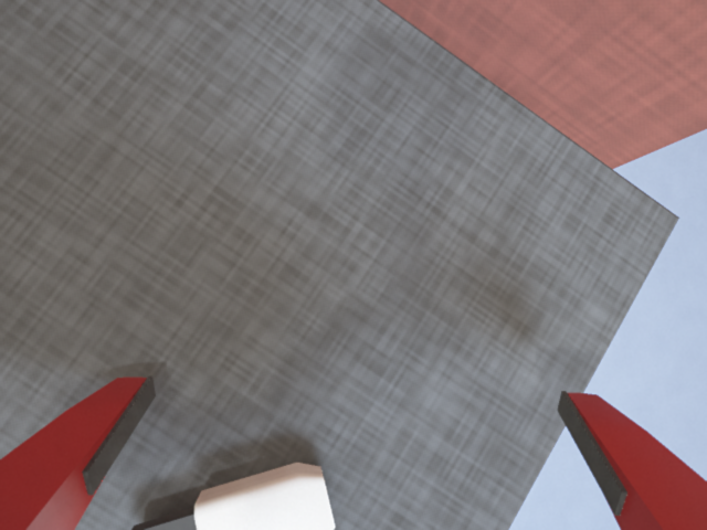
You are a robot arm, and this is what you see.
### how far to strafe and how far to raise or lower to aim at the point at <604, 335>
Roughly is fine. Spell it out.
right: eight centimetres, then up: zero centimetres

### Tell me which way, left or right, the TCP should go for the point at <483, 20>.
right

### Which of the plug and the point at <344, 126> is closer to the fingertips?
the plug

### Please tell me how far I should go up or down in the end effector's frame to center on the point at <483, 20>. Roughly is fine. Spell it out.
up: ten centimetres

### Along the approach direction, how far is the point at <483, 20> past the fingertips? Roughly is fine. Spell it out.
fourteen centimetres

